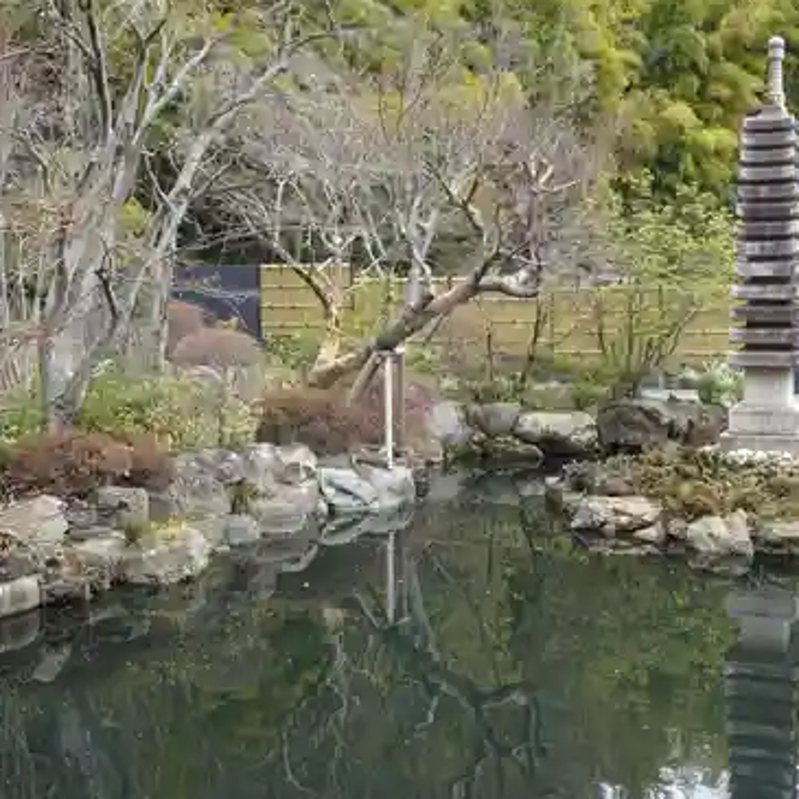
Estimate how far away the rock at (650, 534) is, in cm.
1070.3
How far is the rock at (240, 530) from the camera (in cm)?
1082.0
